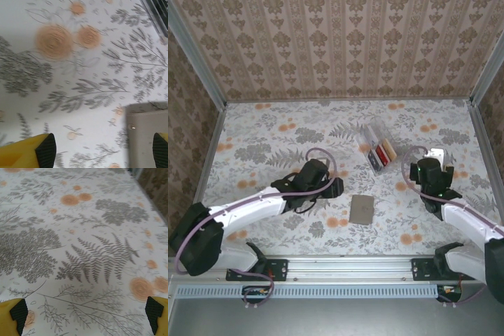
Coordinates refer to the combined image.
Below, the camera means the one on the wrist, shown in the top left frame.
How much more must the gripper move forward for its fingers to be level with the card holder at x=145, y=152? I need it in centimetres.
7.1
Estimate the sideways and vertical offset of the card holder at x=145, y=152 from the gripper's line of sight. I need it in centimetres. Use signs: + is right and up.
5.3, -9.3
